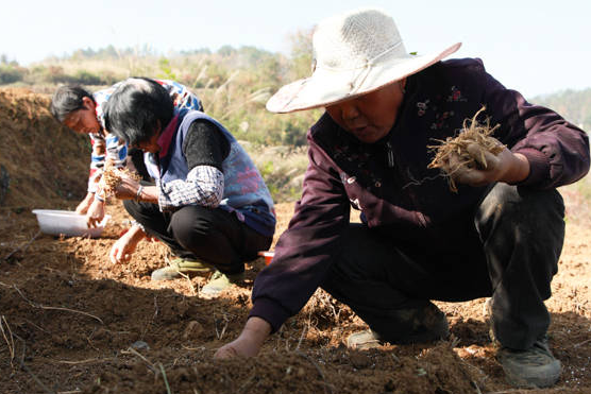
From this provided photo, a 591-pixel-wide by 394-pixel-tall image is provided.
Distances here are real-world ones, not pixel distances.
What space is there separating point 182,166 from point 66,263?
1.37m

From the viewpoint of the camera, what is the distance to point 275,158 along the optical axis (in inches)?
383

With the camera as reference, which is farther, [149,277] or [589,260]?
[589,260]

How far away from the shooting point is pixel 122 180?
2846mm

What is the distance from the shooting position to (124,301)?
267 centimetres

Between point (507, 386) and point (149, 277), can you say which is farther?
point (149, 277)

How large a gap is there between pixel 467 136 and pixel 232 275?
6.37 feet

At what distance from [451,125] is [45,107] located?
265 inches

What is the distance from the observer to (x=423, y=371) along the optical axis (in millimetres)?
1470

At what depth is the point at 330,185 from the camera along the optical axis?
2.05 meters

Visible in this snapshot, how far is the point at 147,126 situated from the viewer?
2.69 metres

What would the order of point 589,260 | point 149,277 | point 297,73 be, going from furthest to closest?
point 297,73 > point 589,260 > point 149,277

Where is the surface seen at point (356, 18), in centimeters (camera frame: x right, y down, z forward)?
(19, -55, 174)

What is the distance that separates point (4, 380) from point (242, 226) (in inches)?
54.9

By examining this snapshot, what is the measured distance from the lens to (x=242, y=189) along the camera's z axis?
306 centimetres

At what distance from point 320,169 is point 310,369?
85 cm

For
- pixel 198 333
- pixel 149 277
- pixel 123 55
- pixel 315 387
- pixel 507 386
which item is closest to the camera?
pixel 315 387

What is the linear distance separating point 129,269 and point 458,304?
2036mm

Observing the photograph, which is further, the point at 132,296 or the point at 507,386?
the point at 132,296

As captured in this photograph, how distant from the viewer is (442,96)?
190cm

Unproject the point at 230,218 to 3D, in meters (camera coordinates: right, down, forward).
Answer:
(-0.34, 0.11, 2.94)

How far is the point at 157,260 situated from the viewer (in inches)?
148

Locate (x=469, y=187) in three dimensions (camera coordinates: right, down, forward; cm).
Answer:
(60, -3, 197)
